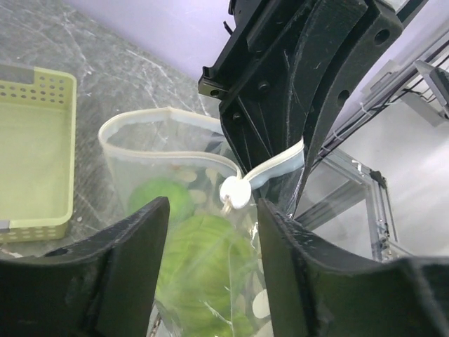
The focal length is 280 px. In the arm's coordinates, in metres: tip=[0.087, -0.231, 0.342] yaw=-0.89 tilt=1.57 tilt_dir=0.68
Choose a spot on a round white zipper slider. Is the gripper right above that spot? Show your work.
Round white zipper slider: pixel (235, 191)
Spot straight below the gripper: (226, 204)
Offset right in the image: about -0.004 m
Offset up in the image: about -0.003 m
Image right, in the arm's axes = (cos(yaw), sin(yaw)) = (cos(-0.89), sin(-0.89)) = (0.629, -0.777)
Image up, in the arm's axes = (-sin(yaw), cos(yaw)) = (0.777, 0.629)
Move = offset right * image right + offset up * image up = -0.004 * (0.629, -0.777) + (-0.003) * (0.777, 0.629) = (-0.005, 0.001) m
Goal = tip + move = (0.087, -0.231) + (-0.005, 0.001) = (0.082, -0.230) m
Length of the move = sqrt((-0.005)^2 + 0.001^2) = 0.005 m
Lined up (within 0.02 m)? 0.005 < 0.02, so yes
